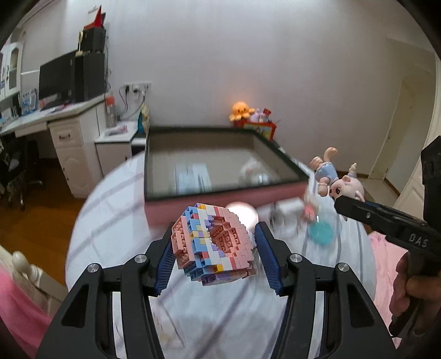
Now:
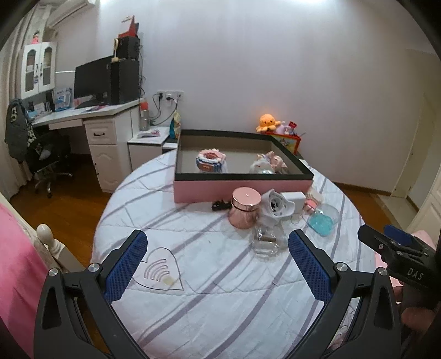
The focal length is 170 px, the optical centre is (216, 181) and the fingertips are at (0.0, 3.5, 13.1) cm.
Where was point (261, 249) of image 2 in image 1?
[262, 278]
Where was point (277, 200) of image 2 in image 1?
[275, 214]
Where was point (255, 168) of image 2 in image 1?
[246, 173]
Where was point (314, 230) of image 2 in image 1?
[315, 242]
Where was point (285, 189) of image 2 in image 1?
[281, 197]
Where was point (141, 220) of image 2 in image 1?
[112, 258]
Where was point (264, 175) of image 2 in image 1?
[257, 183]
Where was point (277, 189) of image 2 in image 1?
[272, 198]
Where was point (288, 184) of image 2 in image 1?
[284, 191]
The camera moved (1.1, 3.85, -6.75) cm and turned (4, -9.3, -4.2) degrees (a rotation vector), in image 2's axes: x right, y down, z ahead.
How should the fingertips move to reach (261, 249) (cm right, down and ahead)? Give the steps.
In image 1: (262, 278)
Lens distortion: too large to triangulate
Depth ~ 22.7 cm
Right of the camera ~ 6.5 cm
Down from the camera ~ 9.7 cm
From the fingertips = (right, down, depth) - fingertips = (6.5, 9.7, 22.7) - (0.0, 3.5, 13.1) = (6.5, 6.2, 9.6) cm
Is that point where the fingertips would close? no
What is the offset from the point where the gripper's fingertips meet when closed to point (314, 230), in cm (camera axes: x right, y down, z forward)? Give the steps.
In image 1: (315, 242)
Lens distortion: too large to triangulate
Depth ~ 26.2 cm
Right of the camera ~ 17.7 cm
Down from the camera ~ 8.8 cm
From the fingertips = (right, down, depth) - fingertips = (17.7, 8.8, 26.2) - (0.0, 3.5, 13.1) = (17.7, 5.3, 13.1) cm
Is that point where the fingertips would close? no
